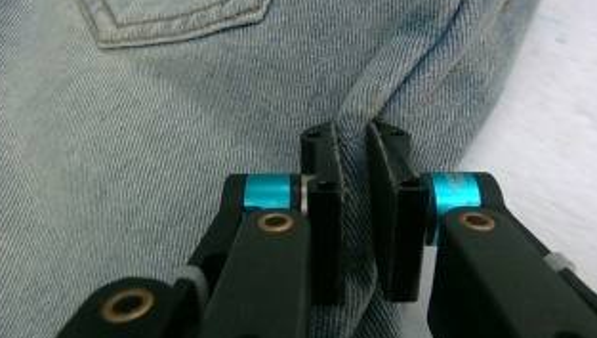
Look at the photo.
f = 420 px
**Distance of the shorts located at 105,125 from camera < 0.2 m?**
yes

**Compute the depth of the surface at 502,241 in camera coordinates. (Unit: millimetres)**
65 mm

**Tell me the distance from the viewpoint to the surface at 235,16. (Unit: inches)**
5.2 in

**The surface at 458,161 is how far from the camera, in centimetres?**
10.1 cm

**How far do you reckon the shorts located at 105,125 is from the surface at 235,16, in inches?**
2.0 in

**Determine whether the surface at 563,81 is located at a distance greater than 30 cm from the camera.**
no

